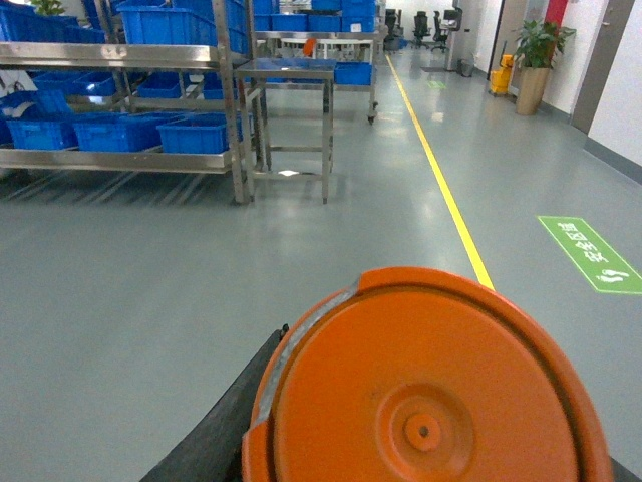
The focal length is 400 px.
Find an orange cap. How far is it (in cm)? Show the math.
Position in the image: (426, 386)
Edge pixels: (263, 374), (576, 374)
Apparent span = 576 - 263 = 313 px
Real span ~ 5.5 cm
Distance from the camera = focal length * real span / apparent span = 400 * 5.5 / 313 = 7.0 cm
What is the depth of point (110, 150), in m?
2.305
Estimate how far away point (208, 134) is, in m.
2.211
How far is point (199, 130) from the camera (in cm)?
220.6
